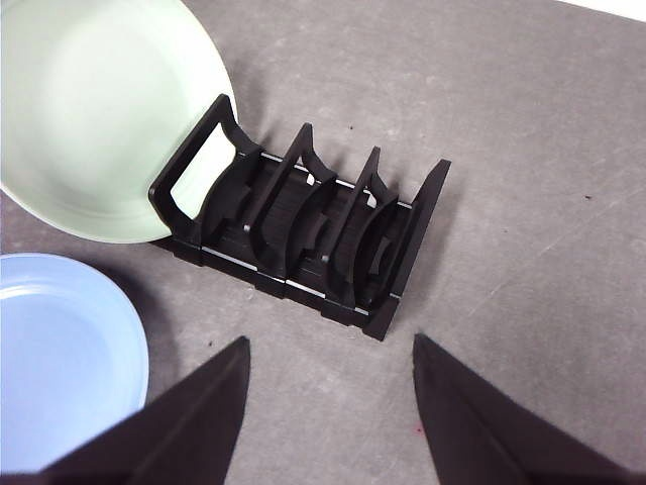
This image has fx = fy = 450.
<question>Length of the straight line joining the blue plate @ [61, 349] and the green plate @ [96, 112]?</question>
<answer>About 168 mm</answer>
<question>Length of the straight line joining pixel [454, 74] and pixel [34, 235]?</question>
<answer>About 425 mm</answer>
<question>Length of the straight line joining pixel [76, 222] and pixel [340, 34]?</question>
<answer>About 348 mm</answer>
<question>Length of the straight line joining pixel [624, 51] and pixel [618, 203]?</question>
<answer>About 223 mm</answer>
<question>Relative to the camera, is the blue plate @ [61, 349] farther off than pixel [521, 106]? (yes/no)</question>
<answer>No</answer>
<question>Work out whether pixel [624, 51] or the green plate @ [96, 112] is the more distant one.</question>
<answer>Pixel [624, 51]</answer>
